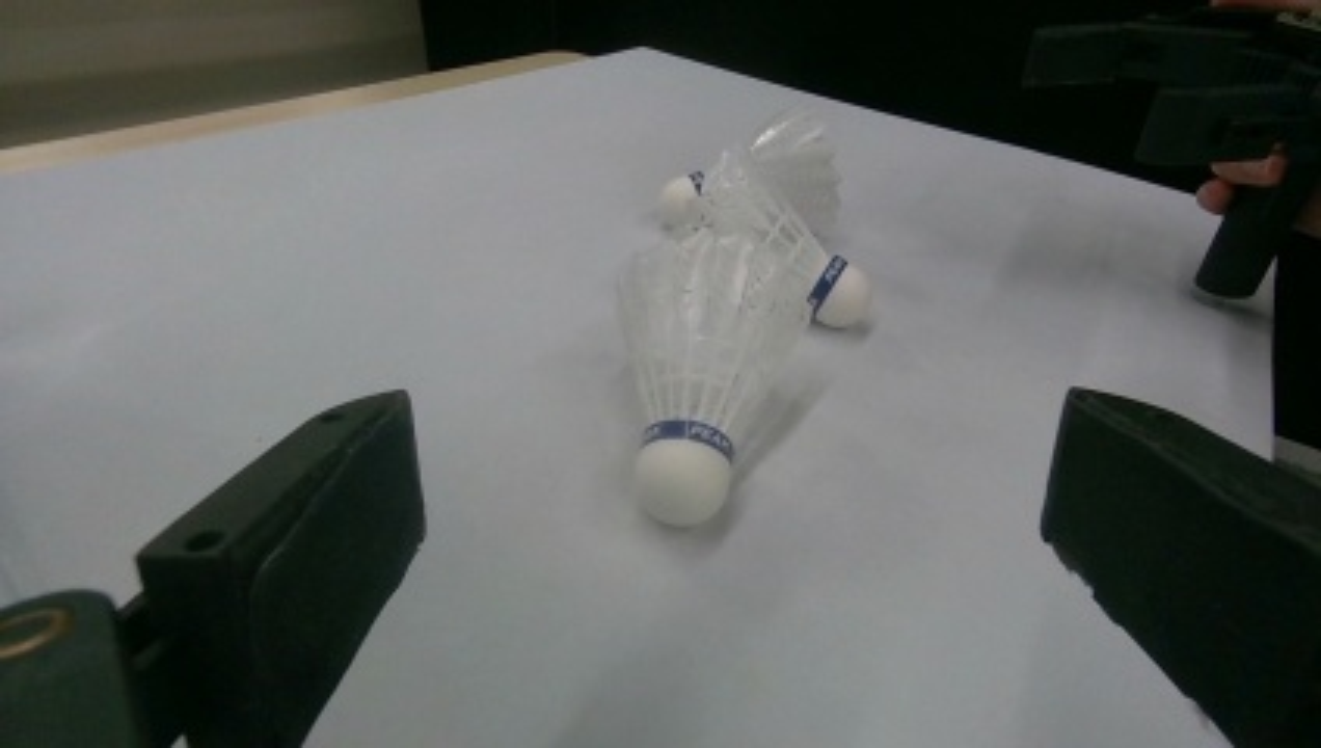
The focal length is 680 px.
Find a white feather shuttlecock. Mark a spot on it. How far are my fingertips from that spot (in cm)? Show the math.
Where the fingertips would meet: at (718, 419), depth ~ 11.4 cm
White feather shuttlecock: at (746, 207), depth ~ 25.7 cm
Ahead = object depth - fingertip depth = 25.7 - 11.4 = 14.3 cm
Right of the fingertips ~ 2.3 cm
Down from the fingertips ~ -7.1 cm
Straight-line distance = sqrt(ahead**2 + right**2 + down**2) = sqrt(14.3**2 + 2.3**2 + (-7.1)**2) = 16.1 cm
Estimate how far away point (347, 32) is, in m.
1.271
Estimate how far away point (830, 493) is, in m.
0.204
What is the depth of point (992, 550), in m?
0.193
